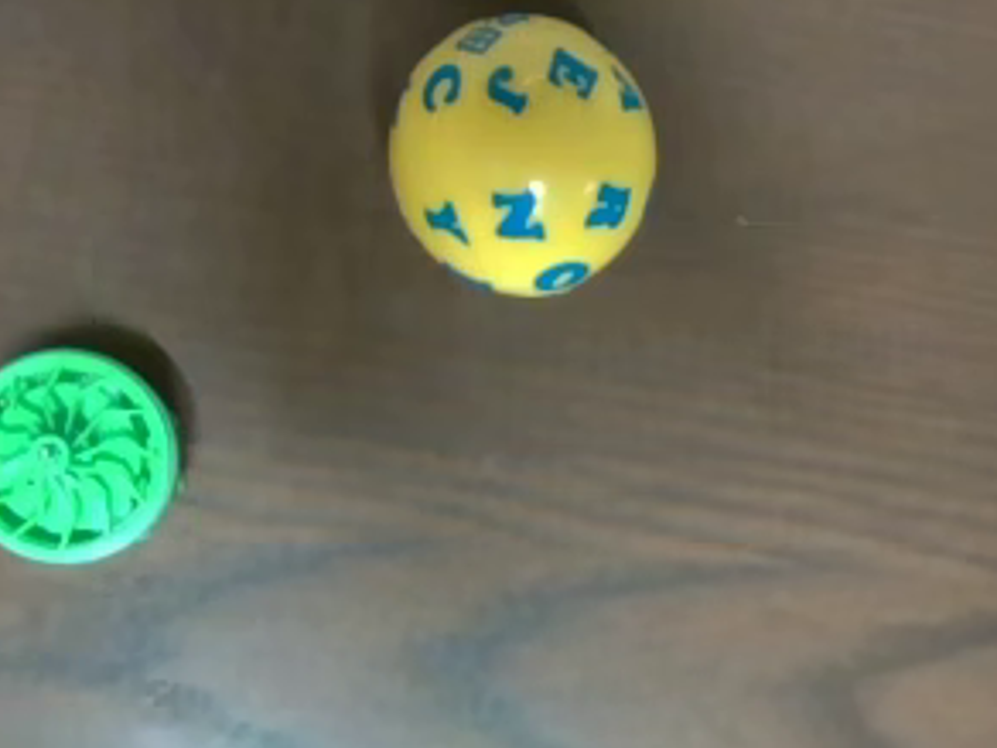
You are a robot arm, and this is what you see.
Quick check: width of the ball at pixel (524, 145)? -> About 62 mm.
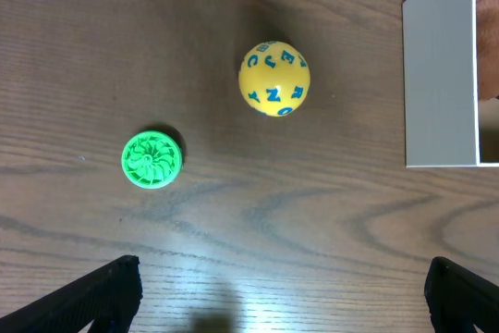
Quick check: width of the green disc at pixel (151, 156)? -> About 52 mm.
